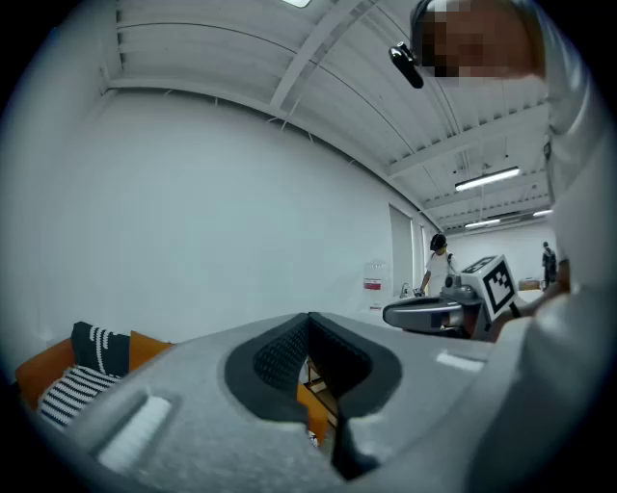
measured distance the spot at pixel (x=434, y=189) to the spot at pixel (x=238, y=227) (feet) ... 13
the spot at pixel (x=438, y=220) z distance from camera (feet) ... 14
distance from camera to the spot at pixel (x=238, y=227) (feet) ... 3
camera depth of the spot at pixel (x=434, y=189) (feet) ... 9
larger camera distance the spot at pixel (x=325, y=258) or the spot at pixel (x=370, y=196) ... spot at pixel (x=370, y=196)
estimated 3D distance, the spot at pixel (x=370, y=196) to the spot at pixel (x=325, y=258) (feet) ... 4
